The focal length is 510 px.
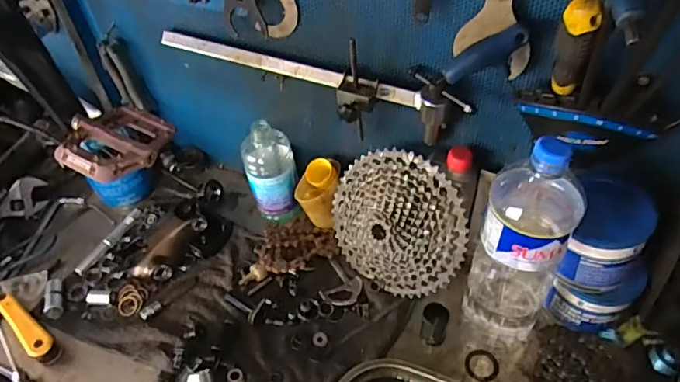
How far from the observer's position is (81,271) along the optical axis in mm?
754

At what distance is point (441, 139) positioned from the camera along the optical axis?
2.120 ft

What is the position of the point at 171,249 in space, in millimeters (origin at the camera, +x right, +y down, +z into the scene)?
(-245, 85, 740)

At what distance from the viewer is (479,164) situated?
0.64m

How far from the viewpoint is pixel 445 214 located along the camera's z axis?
2.065ft

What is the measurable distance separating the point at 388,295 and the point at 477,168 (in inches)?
8.33

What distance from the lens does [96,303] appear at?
71.5 centimetres

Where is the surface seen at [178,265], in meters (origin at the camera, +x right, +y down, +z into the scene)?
(-0.240, 0.110, 0.753)

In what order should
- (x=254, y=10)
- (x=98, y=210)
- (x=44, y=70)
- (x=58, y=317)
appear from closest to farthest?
(x=44, y=70)
(x=254, y=10)
(x=58, y=317)
(x=98, y=210)

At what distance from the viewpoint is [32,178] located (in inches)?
33.61

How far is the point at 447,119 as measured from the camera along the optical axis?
61.3cm

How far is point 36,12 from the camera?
2.558ft

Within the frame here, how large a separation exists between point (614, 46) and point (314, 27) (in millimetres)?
328

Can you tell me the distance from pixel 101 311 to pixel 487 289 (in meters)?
0.53

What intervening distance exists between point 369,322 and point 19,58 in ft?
1.64

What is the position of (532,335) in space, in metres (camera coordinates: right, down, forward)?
(0.249, 0.187, 0.655)

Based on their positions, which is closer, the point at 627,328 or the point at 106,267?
the point at 627,328

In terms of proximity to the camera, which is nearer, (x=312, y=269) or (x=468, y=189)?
(x=468, y=189)

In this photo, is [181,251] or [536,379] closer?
[536,379]

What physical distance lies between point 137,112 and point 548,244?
46.6 cm

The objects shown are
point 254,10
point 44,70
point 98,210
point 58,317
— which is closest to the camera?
point 44,70

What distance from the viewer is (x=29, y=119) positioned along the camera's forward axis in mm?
909

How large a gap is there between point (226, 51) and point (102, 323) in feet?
1.33
